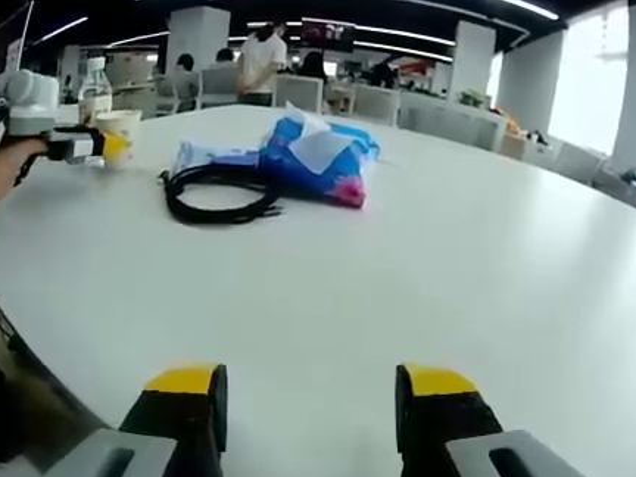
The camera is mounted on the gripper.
> Is point <65, 323> less than 9 centimeters from the camera? (Y/N)
N
> How far is the cup near <128, 134> from me, looking through this camera? I need it in centimeters. Tell me briefly.
Roughly 36.6 centimeters from the viewpoint.
> From where this photo was taken, how far away is point <212, 40>? I need it in centimeters. Tell me briefly.
The depth is 357.3 centimeters.
> Estimate the distance from the camera to point <258, 249>. I need it in centimeters. Tell me briefly.
About 27.2 centimeters from the camera.
